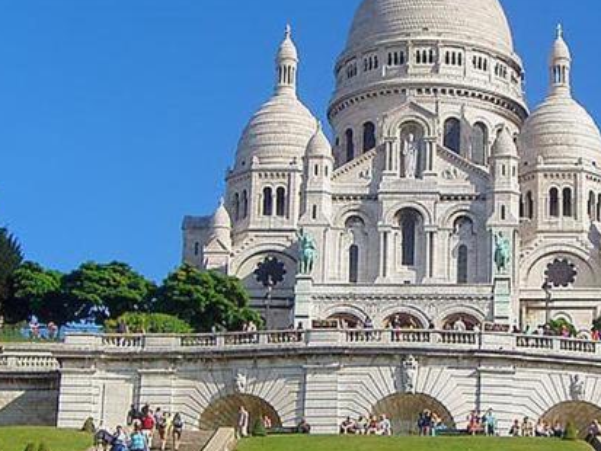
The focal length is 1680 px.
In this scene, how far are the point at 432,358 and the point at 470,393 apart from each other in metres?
1.53

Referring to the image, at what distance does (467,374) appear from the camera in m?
49.8

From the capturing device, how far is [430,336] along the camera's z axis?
5044 cm

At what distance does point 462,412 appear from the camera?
4965cm

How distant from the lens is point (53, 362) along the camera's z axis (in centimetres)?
5446

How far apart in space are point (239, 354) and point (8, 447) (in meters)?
11.8

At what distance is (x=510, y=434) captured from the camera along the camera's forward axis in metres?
48.4

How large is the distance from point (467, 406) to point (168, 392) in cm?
932

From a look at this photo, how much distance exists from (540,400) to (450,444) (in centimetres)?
1021

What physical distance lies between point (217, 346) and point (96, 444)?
12025 mm

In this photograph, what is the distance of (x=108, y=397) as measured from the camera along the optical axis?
2064 inches

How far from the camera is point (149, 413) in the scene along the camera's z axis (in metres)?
46.9

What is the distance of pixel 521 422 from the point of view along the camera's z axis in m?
49.0

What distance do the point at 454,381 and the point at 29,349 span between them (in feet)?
48.5

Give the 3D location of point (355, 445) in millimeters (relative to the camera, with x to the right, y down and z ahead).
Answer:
(1349, 5401, 41069)

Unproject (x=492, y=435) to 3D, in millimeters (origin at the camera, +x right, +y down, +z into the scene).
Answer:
(5084, 5575, 44238)

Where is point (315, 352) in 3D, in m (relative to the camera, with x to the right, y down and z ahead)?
(0.43, 3.79, 50.05)

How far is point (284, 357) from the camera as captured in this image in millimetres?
50735
